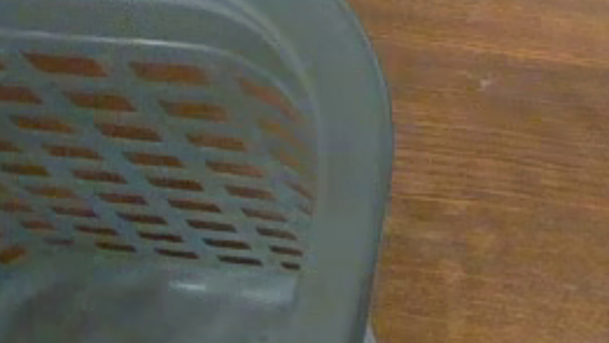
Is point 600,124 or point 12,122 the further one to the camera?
point 600,124

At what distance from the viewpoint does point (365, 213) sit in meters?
0.160

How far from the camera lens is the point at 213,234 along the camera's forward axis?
408mm

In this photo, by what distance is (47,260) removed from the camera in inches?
19.77

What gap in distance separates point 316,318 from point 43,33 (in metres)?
0.133

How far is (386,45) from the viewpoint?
51.5cm

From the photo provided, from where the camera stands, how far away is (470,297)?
1.429ft

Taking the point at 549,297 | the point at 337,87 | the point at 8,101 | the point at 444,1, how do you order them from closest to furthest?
the point at 337,87
the point at 8,101
the point at 549,297
the point at 444,1

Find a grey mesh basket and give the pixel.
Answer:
[187,29]

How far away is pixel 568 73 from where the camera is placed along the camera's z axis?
47.3 cm

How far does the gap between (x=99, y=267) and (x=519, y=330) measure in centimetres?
25.7

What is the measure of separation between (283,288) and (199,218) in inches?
3.86

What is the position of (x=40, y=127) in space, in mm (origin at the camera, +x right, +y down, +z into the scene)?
(-105, -18, 340)

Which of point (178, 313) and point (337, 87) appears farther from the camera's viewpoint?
point (178, 313)

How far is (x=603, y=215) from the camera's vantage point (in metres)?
0.433

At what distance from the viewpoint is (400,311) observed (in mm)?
444

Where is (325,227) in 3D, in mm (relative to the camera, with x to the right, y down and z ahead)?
(5, 12, 162)

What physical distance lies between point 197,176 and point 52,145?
0.216ft
